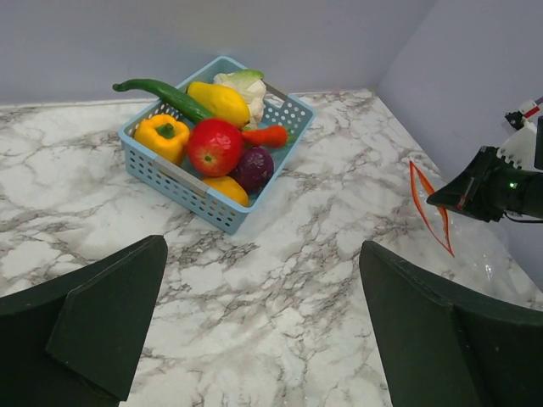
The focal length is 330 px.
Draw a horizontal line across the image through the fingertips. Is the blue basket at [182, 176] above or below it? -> Above
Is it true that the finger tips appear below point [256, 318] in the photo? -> No
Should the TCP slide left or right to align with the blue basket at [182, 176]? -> Left
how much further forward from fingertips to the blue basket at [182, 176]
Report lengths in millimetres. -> 224mm
